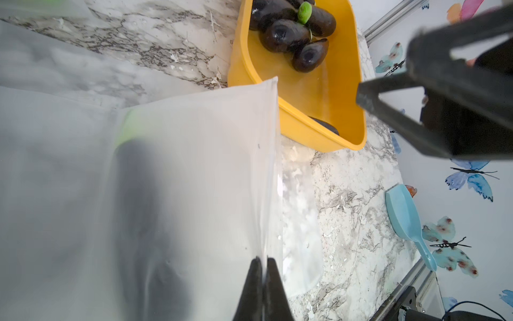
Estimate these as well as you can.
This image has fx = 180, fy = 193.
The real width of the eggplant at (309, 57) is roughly four centimetres.
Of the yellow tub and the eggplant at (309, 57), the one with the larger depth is the yellow tub.
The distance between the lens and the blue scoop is fifty centimetres.
